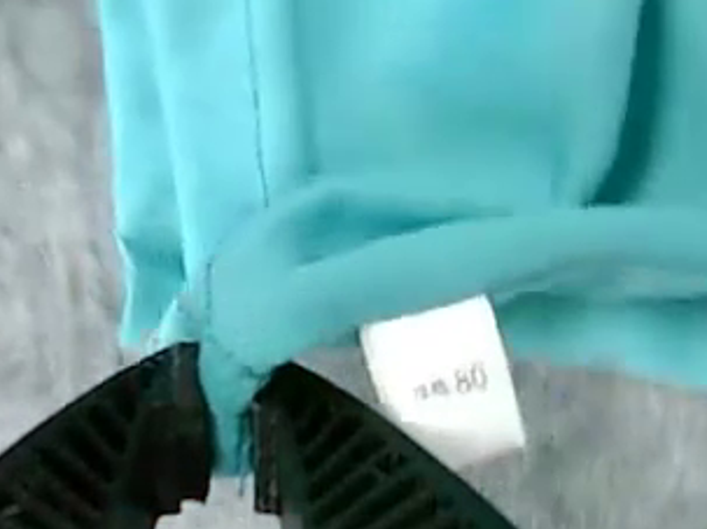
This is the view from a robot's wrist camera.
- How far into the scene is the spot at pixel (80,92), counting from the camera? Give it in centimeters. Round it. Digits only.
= 15
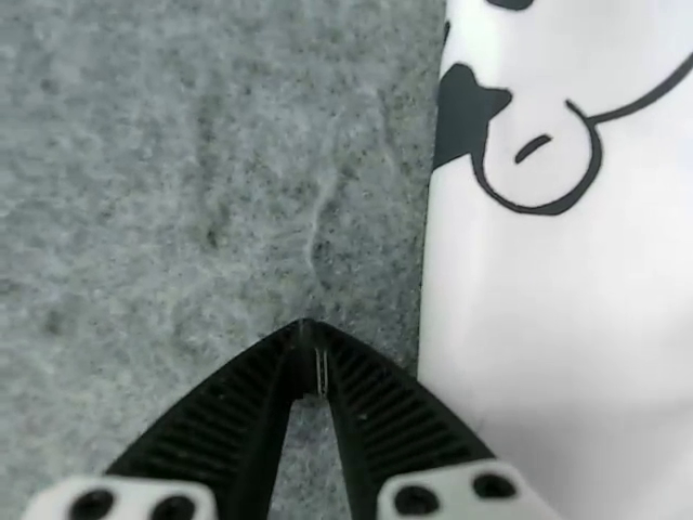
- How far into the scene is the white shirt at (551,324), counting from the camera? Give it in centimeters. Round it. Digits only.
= 12
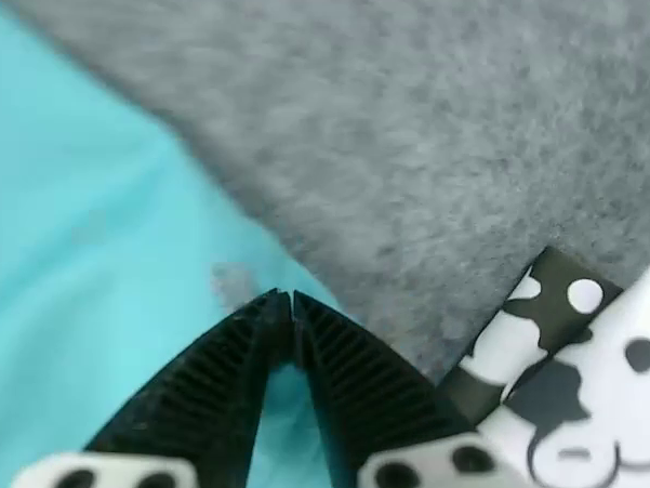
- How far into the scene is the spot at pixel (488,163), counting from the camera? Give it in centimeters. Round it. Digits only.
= 15
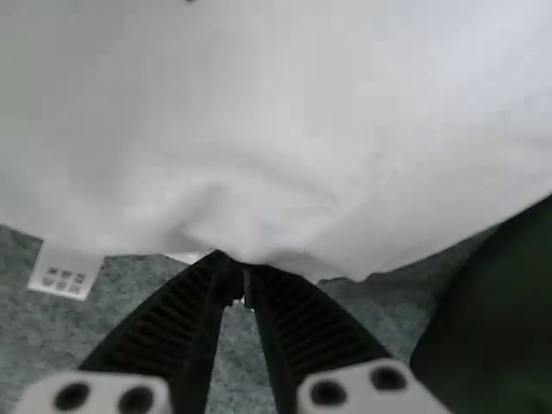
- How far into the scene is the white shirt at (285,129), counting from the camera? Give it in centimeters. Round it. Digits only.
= 11
